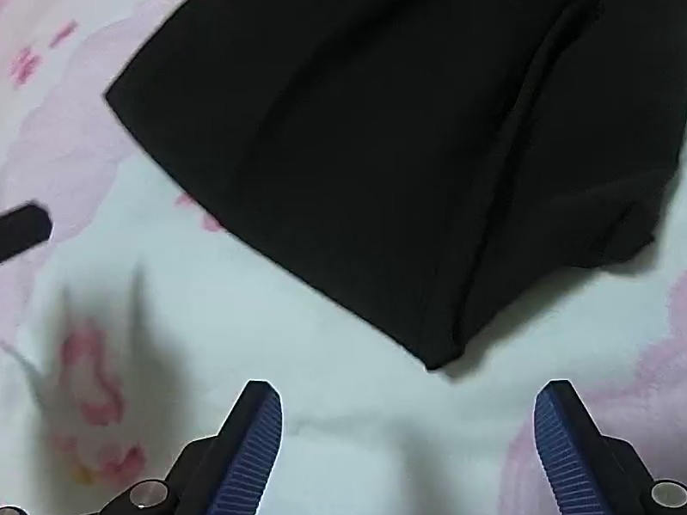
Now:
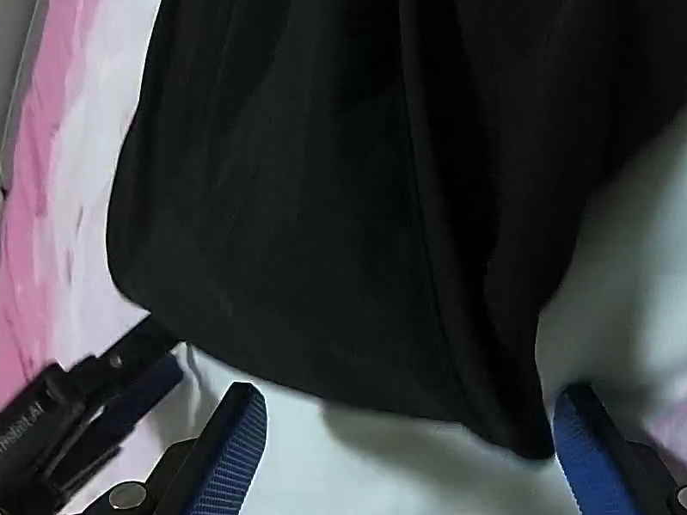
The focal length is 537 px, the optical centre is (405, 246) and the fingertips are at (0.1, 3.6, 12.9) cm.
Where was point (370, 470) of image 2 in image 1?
[302, 336]
